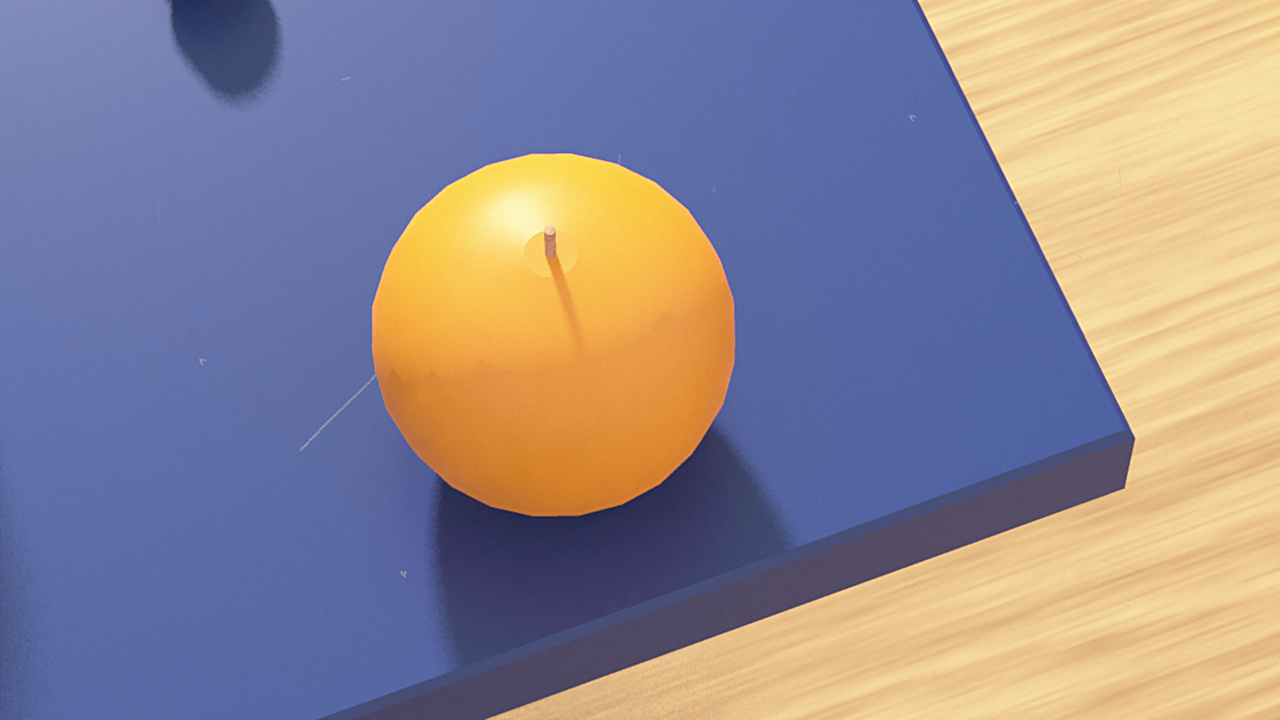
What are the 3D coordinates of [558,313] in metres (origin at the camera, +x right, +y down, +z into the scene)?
(-0.017, -0.010, 0.940)

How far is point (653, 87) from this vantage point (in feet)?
3.440

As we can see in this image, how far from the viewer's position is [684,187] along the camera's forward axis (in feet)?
3.400

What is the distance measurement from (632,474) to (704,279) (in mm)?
44

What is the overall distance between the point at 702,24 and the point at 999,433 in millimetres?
126

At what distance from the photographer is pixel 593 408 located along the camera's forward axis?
0.942 m

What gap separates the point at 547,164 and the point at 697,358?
0.176 ft

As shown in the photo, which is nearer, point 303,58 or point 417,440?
point 417,440

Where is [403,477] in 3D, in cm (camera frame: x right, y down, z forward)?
(-5.3, 2.6, 100.2)

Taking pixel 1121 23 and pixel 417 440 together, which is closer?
pixel 417 440

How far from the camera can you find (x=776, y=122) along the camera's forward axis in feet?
3.426

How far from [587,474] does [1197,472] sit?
0.997m

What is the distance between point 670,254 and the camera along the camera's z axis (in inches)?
37.50

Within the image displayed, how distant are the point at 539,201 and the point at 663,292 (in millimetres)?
33

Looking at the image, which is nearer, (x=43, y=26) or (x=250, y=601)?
(x=250, y=601)

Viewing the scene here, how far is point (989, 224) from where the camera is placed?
103.2 cm

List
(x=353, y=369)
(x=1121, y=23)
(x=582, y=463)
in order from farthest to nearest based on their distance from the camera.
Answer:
(x=1121, y=23)
(x=353, y=369)
(x=582, y=463)

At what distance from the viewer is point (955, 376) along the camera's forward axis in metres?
1.013

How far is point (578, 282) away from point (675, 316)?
22 millimetres

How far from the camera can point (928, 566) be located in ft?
6.225

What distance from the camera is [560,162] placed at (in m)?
0.965

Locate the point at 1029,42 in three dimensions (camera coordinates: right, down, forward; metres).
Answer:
(0.175, -0.143, 2.018)

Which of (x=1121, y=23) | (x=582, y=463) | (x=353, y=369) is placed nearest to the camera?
(x=582, y=463)
